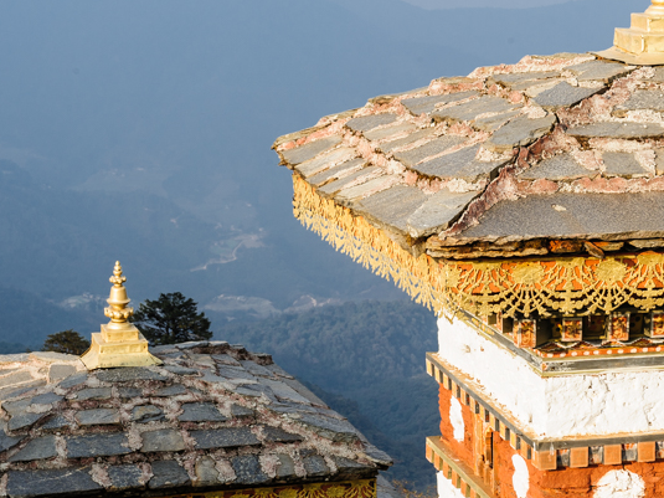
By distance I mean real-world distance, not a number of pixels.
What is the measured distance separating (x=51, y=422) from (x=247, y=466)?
4.40 ft

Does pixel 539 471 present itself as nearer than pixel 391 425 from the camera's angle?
Yes

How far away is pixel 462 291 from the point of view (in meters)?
4.38

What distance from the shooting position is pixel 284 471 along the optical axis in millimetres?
7584

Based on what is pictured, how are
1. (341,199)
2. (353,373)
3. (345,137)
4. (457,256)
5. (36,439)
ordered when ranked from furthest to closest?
(353,373) → (36,439) → (345,137) → (341,199) → (457,256)

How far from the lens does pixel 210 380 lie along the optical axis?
8.45 meters

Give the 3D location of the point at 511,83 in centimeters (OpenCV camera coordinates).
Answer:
(90, -82, 569)

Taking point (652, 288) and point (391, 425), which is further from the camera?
point (391, 425)

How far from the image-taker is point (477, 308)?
4.45 m

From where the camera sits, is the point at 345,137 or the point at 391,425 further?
the point at 391,425

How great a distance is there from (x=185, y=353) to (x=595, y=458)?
17.4 feet

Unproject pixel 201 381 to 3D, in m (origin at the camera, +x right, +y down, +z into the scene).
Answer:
(-0.93, 0.95, 8.35)

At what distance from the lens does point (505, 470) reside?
5223mm

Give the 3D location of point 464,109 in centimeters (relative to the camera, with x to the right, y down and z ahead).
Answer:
(65, -68, 560)

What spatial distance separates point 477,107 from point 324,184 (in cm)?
84

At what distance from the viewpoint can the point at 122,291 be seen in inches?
337

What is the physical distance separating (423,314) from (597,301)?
7424 centimetres

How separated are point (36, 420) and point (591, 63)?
4.36 meters

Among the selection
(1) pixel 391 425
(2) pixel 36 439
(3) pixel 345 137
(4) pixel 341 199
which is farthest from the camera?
(1) pixel 391 425

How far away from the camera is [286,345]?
227 ft

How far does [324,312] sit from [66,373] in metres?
69.7

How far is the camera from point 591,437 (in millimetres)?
4773

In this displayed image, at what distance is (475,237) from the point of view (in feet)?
13.7
